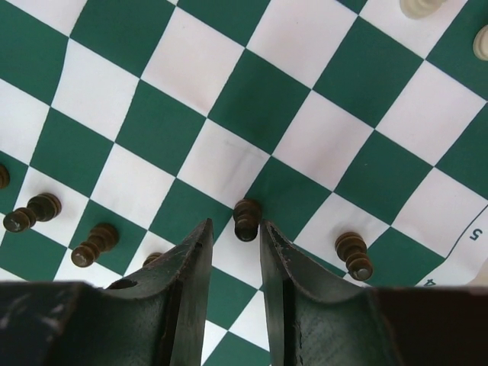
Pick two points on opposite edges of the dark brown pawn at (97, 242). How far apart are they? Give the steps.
True size ≈ 2.8 cm
Opposite edges: (75, 264), (113, 227)
Apparent size = √((113 - 75)² + (264 - 227)²) = 53 px
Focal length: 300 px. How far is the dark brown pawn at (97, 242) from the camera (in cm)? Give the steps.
Depth = focal length · true size / apparent size = 300 · 2.8 / 53 = 15.8 cm
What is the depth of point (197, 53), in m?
0.140
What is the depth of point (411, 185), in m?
0.153
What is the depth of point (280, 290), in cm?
7.6
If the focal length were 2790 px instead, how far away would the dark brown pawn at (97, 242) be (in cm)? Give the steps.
Depth = focal length · true size / apparent size = 2790 · 2.8 / 53 = 147.4 cm
